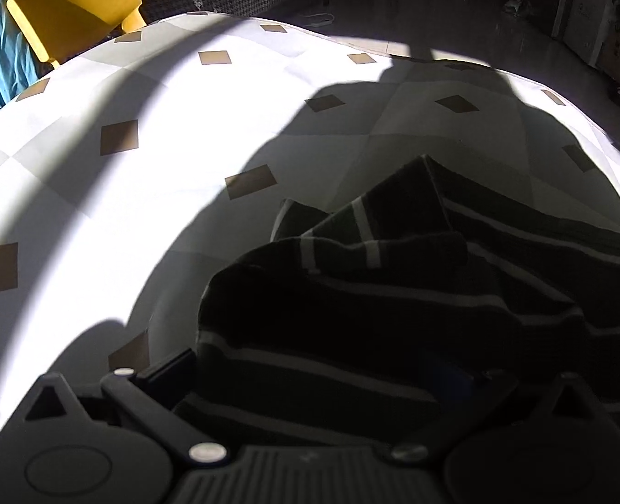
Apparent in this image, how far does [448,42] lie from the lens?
4.209ft

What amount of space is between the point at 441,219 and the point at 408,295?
0.042m

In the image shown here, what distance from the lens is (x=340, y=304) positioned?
0.461ft

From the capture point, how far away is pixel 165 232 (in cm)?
26.4

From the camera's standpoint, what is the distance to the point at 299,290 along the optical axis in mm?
142

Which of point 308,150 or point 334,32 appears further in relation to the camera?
point 334,32

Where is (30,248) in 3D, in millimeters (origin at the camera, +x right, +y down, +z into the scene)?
(-245, -8, 227)

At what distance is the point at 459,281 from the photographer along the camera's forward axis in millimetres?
140

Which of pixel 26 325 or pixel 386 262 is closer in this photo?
pixel 386 262

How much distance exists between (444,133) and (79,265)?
349mm

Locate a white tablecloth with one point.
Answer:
[71,194]

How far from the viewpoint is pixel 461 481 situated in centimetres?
4.9

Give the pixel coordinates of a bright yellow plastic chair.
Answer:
[76, 6]

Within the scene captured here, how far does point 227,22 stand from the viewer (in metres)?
0.514

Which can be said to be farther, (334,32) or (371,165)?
(334,32)

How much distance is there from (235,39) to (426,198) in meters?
0.464

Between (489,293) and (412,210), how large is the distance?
0.054 meters

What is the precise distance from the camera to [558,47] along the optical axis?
1.634 metres

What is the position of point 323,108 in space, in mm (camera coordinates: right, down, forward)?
(17, -178, 399)
